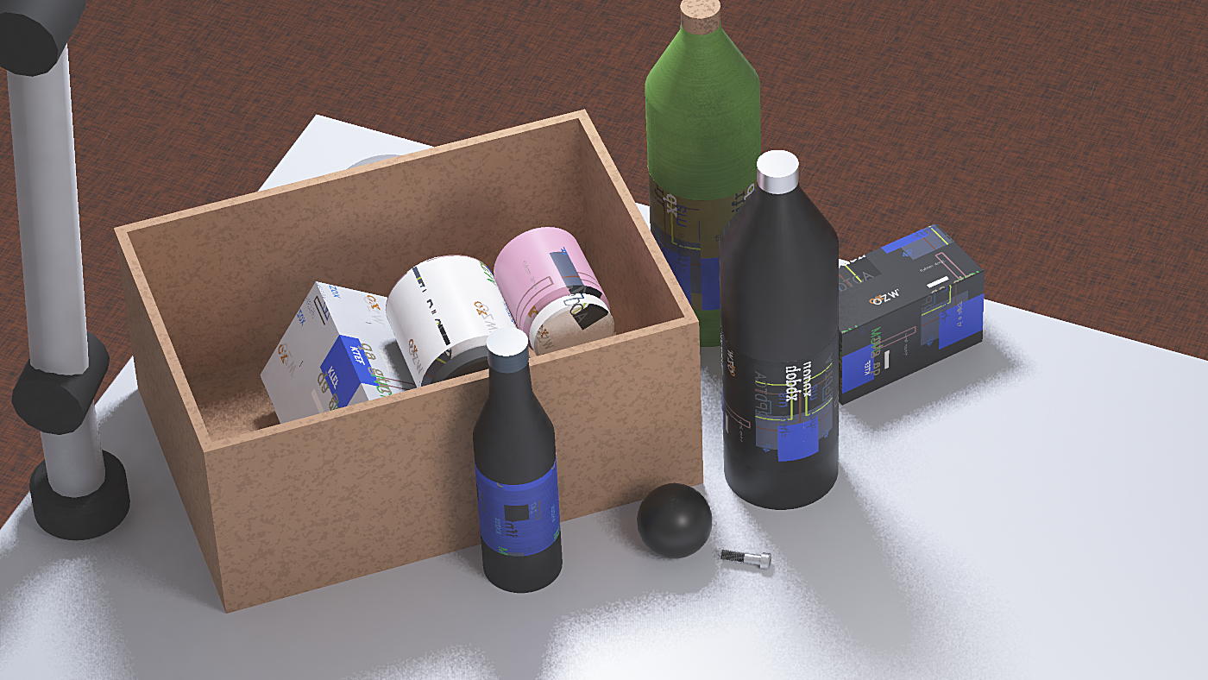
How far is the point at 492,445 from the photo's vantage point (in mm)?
3195

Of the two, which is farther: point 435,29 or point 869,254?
point 435,29

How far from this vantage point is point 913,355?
3.433m

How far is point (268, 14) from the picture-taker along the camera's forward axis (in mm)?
4887

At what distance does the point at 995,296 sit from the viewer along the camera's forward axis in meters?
4.510

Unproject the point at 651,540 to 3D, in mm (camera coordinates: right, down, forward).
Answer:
(35, 150, 3283)

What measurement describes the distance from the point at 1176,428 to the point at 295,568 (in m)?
0.689

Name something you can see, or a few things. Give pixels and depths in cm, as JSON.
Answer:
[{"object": "bottle", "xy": [779, 343], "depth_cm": 322.4}]

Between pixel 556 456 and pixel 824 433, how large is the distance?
20.2 cm

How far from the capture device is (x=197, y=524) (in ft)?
10.885

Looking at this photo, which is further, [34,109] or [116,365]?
[116,365]

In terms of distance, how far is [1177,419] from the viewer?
11.152 feet

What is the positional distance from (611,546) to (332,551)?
21.2 cm

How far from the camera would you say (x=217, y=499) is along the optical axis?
3.204 metres

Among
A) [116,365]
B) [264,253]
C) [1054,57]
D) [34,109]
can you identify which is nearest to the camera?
[34,109]

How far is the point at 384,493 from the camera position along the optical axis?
128.27 inches

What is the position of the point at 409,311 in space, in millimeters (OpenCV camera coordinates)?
(-146, -22, 3301)

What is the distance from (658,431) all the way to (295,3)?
1692mm
